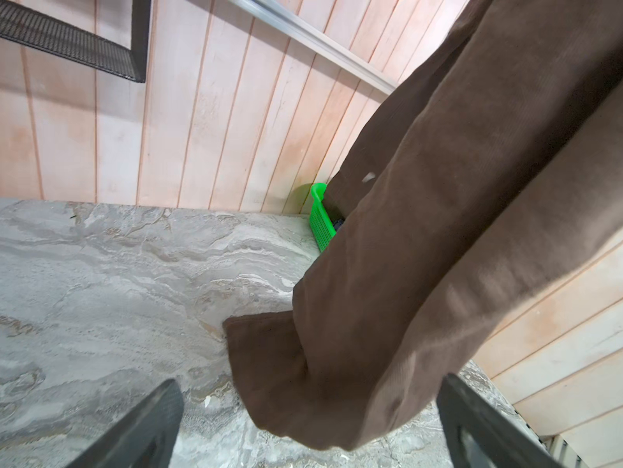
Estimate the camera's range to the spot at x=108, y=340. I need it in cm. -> 32.7 centimetres
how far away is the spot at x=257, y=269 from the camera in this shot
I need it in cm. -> 53.1 centimetres
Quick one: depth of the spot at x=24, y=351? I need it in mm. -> 282 millimetres
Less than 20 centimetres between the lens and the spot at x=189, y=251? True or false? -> False
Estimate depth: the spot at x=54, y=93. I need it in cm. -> 37.8 centimetres
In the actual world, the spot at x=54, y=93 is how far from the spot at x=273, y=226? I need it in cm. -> 43.1 centimetres
